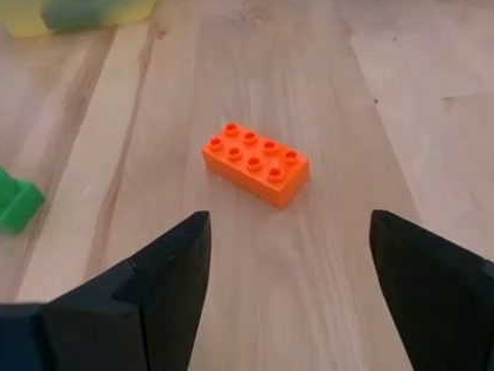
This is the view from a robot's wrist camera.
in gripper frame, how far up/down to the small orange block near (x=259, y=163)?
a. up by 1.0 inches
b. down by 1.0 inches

b. down by 1.0 inches

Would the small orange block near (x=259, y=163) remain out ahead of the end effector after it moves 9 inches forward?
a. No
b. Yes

a. No

